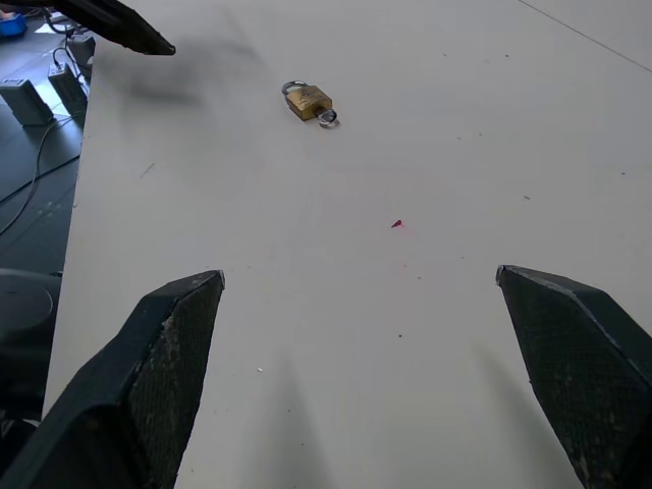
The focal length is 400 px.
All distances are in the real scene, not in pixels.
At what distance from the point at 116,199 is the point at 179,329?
0.183m

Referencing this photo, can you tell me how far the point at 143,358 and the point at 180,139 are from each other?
22.7 cm

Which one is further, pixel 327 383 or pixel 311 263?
pixel 311 263

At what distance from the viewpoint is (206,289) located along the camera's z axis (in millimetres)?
89

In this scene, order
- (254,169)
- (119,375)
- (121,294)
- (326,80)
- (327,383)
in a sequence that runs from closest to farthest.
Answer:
(119,375) → (327,383) → (121,294) → (254,169) → (326,80)

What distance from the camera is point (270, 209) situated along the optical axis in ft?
0.699

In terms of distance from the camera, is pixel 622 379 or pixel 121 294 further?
pixel 121 294

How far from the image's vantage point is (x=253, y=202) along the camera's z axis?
0.714 ft

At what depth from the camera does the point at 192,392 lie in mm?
80

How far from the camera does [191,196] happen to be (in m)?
0.225

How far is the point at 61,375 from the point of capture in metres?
0.163

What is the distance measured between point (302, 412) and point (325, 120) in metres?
0.181

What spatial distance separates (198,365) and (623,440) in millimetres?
75

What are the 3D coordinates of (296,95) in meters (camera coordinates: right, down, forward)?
(-0.016, -0.099, 0.268)

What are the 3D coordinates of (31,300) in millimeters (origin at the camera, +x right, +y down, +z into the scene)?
(-235, 45, 321)

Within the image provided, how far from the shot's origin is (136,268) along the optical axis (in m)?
0.195

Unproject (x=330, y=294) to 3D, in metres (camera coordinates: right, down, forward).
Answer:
(0.004, 0.022, 0.177)

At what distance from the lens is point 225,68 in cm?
31.8

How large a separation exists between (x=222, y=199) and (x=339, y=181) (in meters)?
0.065

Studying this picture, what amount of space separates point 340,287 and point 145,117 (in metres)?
0.199

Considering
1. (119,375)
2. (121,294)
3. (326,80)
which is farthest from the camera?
(326,80)

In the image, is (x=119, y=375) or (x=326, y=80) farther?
(x=326, y=80)

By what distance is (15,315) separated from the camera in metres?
0.309
